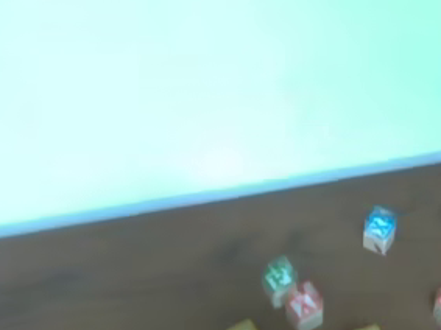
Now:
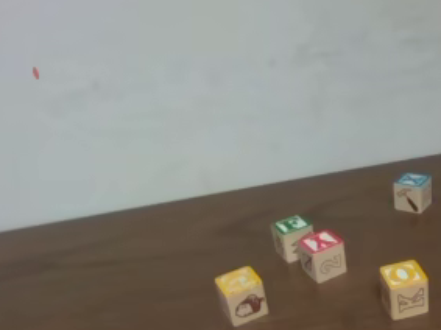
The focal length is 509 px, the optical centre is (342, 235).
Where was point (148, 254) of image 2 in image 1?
[154, 283]
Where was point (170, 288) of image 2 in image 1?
[181, 329]
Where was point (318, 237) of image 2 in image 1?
[302, 299]
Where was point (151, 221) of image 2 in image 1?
[149, 238]
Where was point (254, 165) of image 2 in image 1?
[238, 180]
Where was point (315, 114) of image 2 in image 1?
[296, 141]
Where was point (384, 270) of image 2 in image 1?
out of view
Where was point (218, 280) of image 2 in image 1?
out of view
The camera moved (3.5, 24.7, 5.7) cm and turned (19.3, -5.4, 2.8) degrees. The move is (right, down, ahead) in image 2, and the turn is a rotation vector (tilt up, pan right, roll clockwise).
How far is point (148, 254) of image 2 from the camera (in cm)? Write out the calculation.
In image 1: (154, 283)
Lens distortion: small
Without the rotation = (154, 283) rotated by (-19.3, 5.4, -2.8) degrees = (199, 473)
Disparity in y = 473 - 254 = 219 px
Pixels from centre = 473 - 235 = 238 px
Depth = (focal length × move down - pixels from centre × move ahead) / disparity = (509 × 24.7 - 238 × 5.7) / 219 = (12572.3 - 1356.6) / 219 = 11215.7 / 219 = 51.2 cm
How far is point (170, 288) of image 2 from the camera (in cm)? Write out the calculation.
In image 1: (181, 329)
Lens distortion: small
Without the rotation = (181, 329) rotated by (-19.3, 5.4, -2.8) degrees = (225, 529)
Disparity in y = 529 - 288 = 241 px
Pixels from centre = 529 - 235 = 294 px
Depth = (focal length × move down - pixels from centre × move ahead) / disparity = (509 × 24.7 - 294 × 5.7) / 241 = (12572.3 - 1675.8) / 241 = 10896.5 / 241 = 45.2 cm
